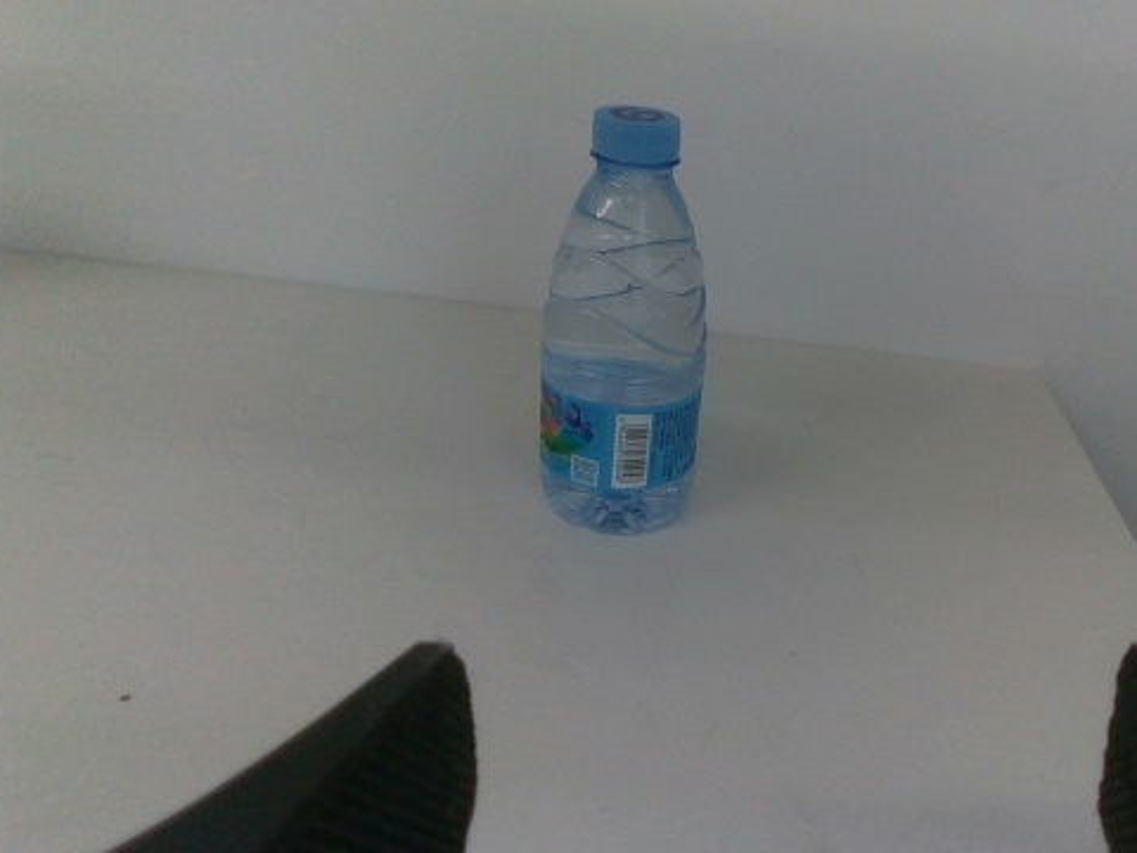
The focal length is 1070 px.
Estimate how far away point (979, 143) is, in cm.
60.0
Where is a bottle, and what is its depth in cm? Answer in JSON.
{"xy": [624, 316], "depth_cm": 41.4}
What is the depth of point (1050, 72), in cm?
58.2
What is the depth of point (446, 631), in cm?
38.2
